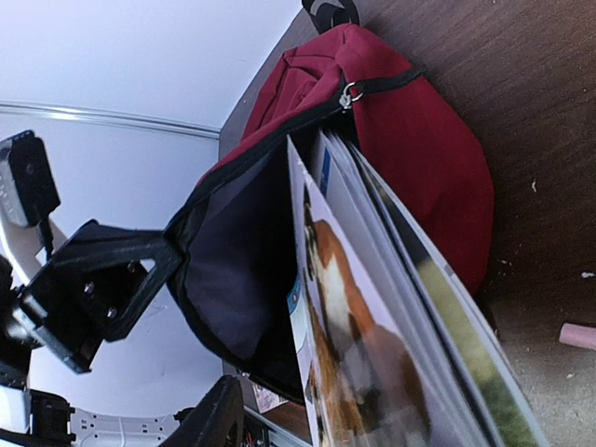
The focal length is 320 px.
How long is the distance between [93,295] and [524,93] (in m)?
0.31

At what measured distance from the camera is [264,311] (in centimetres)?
21.6

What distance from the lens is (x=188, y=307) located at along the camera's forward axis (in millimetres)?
178

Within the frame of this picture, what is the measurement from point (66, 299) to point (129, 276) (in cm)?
4.5

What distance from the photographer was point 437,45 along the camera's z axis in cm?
24.4

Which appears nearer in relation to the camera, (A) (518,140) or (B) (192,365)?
(A) (518,140)

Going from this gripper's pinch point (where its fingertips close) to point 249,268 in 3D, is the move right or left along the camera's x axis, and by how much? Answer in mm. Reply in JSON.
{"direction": "left", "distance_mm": 36}

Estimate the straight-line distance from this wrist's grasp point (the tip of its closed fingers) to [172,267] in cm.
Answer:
10.4

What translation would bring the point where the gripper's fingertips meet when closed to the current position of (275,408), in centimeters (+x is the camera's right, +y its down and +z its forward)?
(-4.6, 24.3, 35.0)

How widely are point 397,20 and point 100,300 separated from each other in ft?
1.22

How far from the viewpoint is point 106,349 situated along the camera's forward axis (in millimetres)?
618

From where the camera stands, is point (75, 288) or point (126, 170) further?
point (126, 170)

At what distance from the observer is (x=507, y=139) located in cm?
18.8

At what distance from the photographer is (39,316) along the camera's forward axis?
13.1 centimetres

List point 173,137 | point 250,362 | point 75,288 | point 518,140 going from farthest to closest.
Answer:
1. point 173,137
2. point 250,362
3. point 518,140
4. point 75,288

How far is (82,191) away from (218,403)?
2.746 feet

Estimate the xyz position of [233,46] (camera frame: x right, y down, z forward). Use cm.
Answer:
(-15.1, -38.0, 60.2)

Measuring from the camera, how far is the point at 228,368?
0.68m

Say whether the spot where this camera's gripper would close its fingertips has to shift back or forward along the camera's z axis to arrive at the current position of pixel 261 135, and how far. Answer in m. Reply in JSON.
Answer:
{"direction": "forward", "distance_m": 0.057}

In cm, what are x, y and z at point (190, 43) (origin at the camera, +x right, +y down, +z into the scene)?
(-24.3, -38.5, 57.9)

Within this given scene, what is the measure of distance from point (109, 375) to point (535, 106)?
0.89 m

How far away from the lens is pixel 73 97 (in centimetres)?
66.3

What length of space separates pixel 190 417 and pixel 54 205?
164mm

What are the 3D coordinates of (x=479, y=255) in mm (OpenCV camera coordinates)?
(117, 23, 187)

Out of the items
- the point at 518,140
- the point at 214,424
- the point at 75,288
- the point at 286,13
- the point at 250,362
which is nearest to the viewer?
the point at 214,424

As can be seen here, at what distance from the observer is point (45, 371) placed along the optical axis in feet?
1.71
